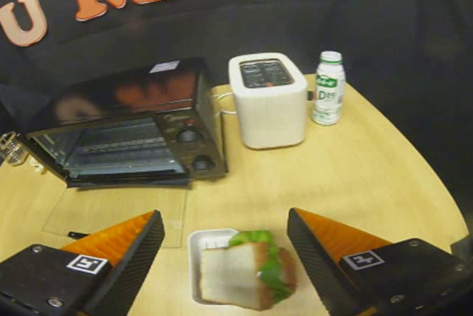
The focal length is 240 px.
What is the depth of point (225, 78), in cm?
74.9
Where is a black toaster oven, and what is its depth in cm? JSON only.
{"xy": [160, 113], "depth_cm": 29.1}
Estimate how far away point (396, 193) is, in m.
0.308
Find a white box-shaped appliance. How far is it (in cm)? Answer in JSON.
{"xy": [265, 78], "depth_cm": 39.3}
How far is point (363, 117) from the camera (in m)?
0.475
